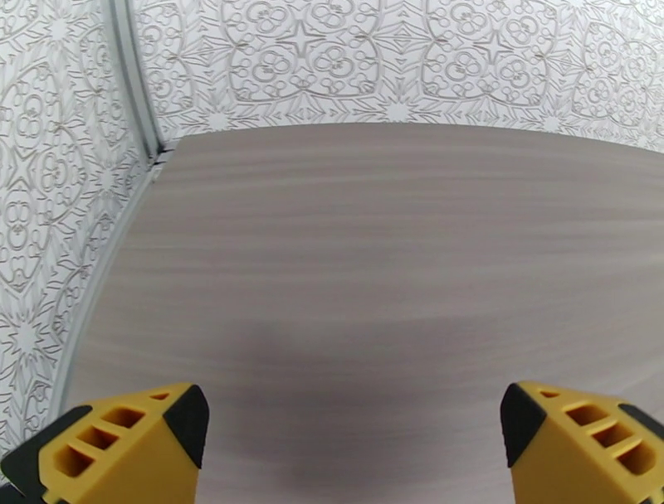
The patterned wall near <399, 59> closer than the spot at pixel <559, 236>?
no
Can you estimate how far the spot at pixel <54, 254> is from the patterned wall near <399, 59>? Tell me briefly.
Close to 453 millimeters.
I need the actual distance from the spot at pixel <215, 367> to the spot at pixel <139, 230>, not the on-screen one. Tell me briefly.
Estimated: 181 millimeters.
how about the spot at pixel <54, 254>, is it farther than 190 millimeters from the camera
yes
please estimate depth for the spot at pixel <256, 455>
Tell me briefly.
Roughly 170 millimeters from the viewpoint.
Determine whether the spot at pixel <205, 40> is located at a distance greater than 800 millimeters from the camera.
no
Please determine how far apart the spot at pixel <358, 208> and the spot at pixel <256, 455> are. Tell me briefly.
About 230 millimeters apart.
